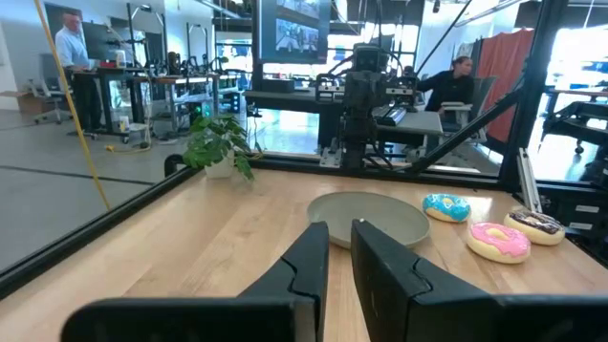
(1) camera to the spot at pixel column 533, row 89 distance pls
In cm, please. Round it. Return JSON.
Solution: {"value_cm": 64}
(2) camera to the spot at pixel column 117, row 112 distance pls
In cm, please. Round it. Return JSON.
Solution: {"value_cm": 378}
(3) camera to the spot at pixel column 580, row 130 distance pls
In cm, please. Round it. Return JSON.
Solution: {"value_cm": 79}
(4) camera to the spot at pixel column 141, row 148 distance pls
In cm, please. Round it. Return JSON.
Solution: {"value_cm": 352}
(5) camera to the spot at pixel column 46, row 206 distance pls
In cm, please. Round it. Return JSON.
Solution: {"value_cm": 207}
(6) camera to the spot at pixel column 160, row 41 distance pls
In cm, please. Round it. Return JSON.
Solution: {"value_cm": 401}
